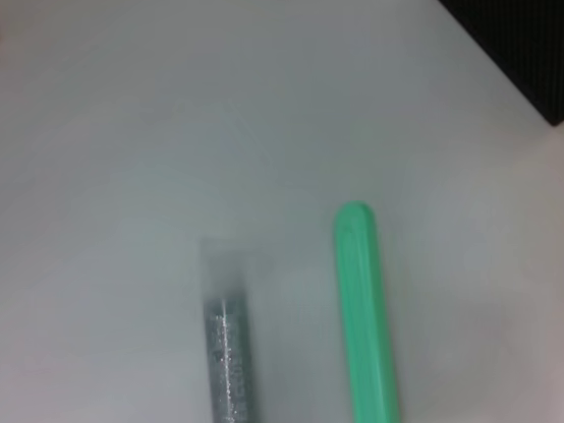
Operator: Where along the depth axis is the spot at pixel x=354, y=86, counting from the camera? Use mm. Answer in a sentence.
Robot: The distance between the lens and the spot at pixel x=354, y=86 is 225 mm.
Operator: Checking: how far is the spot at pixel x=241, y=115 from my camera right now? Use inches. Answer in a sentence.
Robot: In camera coordinates, the spot at pixel x=241, y=115 has a depth of 8.8 in.
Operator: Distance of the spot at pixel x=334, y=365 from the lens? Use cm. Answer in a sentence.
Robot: Seen from the camera, the spot at pixel x=334, y=365 lies at a depth of 20.5 cm.
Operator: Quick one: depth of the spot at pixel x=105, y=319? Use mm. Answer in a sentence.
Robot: The spot at pixel x=105, y=319 has a depth from the camera of 208 mm.
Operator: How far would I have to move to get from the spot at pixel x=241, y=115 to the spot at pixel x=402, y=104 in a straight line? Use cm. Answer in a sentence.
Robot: Between the spot at pixel x=241, y=115 and the spot at pixel x=402, y=104, the distance is 5.8 cm.
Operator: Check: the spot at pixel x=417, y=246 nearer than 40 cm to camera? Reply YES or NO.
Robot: YES
